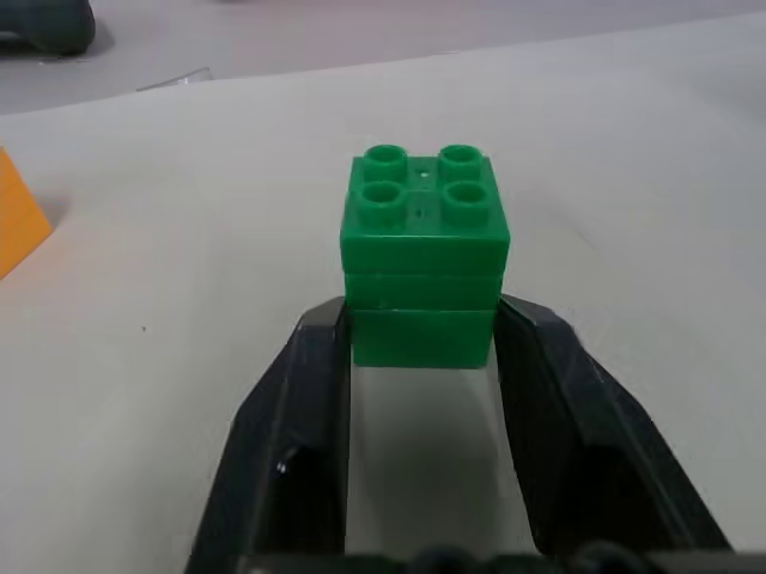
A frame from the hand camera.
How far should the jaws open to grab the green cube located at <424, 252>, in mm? The true width of the green cube located at <424, 252> is 31 mm.
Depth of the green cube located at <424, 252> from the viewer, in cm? In camera coordinates, the green cube located at <424, 252> has a depth of 8.8 cm.
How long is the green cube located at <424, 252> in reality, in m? The longest visible dimension of the green cube located at <424, 252> is 0.047 m.
